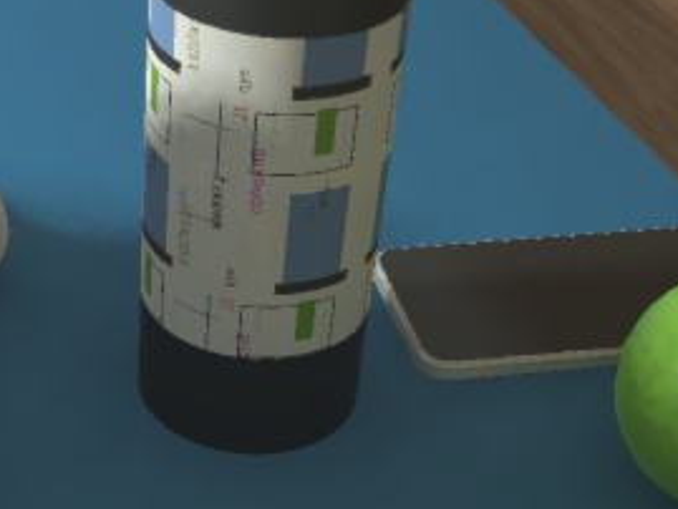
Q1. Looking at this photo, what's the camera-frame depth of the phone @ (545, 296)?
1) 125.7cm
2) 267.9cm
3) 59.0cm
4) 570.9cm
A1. 3) 59.0cm

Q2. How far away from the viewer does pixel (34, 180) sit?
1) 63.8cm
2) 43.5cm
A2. 1) 63.8cm

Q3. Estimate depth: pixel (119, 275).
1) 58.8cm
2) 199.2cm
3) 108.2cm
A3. 1) 58.8cm

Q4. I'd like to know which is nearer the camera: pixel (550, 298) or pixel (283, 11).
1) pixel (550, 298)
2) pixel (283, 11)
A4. 2) pixel (283, 11)

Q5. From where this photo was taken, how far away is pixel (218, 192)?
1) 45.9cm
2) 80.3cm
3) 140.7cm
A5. 1) 45.9cm

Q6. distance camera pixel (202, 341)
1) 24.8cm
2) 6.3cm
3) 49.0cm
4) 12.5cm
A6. 3) 49.0cm

